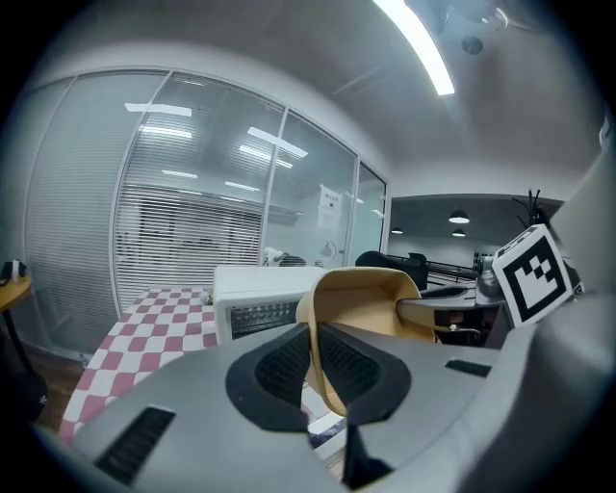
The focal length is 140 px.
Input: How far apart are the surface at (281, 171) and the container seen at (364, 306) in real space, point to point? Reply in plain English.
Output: The Euclidean distance from the surface at (281, 171) to the container seen at (364, 306) measures 122.0 cm.
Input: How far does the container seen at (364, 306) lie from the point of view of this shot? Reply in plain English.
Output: The distance between the lens and the container seen at (364, 306) is 15.6 cm.
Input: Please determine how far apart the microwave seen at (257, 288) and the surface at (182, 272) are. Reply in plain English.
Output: The microwave seen at (257, 288) and the surface at (182, 272) sit about 86.6 cm from each other.
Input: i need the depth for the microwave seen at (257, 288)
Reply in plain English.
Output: The distance between the lens and the microwave seen at (257, 288) is 29.7 cm.
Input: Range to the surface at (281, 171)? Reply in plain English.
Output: The surface at (281, 171) has a depth from the camera of 111.0 cm.
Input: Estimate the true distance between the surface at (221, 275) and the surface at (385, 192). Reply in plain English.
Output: Taking depth into account, the surface at (221, 275) and the surface at (385, 192) are 261.8 cm apart.
